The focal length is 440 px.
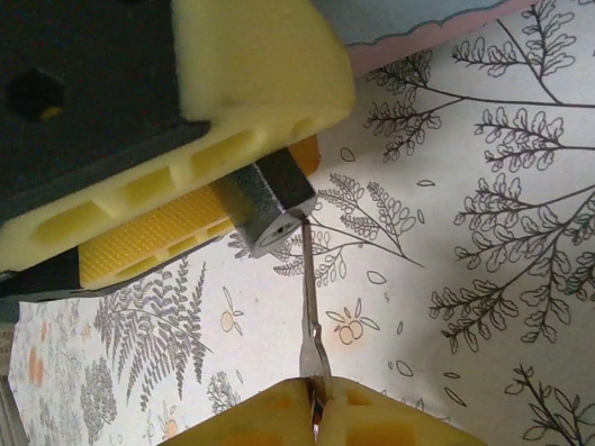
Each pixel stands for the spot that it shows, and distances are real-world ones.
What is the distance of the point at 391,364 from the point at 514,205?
0.157ft

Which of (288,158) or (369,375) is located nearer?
(288,158)

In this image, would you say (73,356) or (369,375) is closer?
(369,375)

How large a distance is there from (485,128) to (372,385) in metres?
0.07

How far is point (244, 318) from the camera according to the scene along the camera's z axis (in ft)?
0.52

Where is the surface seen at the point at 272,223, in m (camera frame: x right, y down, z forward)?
(-0.004, 0.000, 0.076)

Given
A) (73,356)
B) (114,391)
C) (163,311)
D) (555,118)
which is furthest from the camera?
(73,356)

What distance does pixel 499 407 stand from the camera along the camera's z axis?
85mm

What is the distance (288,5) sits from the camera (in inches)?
2.68

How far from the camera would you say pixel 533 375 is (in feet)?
0.27

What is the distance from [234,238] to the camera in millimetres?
170

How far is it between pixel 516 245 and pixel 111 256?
0.09 metres

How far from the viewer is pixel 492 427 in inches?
3.39

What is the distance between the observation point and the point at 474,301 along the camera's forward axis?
0.304ft

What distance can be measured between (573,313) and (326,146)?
0.08 metres

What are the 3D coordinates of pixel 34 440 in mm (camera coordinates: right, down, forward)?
(-248, 206, 409)

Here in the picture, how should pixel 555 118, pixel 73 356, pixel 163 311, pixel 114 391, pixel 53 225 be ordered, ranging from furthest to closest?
pixel 73 356 > pixel 114 391 > pixel 163 311 > pixel 555 118 > pixel 53 225

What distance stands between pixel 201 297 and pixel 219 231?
0.278 ft

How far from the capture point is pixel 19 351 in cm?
51.6

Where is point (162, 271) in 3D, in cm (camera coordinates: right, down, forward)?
(-6.7, 2.4, 22.1)

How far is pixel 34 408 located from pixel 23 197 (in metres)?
0.48

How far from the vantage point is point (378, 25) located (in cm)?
8.7
